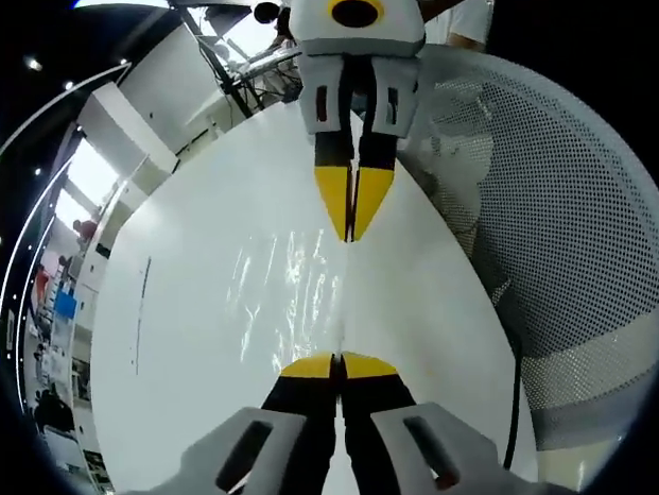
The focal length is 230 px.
**Question:** I'm trying to tell which is farther from the camera, the spot at (503, 369) or the spot at (446, 124). Reply in plain English.
**Answer:** The spot at (446, 124), I'd say.

**Question:** For the spot at (343, 203) and the spot at (181, 132), whose distance to the camera is larger? Reply in plain English.
**Answer:** the spot at (181, 132)

**Question:** Estimate the distance between the camera and the spot at (329, 367). I need it in centimetres. Round it. Reply in plain English.
**Answer:** The camera is 9 cm from the spot at (329, 367).

**Question:** How far away does the spot at (256, 403) sit from the point where this was shot in centimetres? Round it. Reply in plain English.
**Answer:** Its depth is about 19 cm.

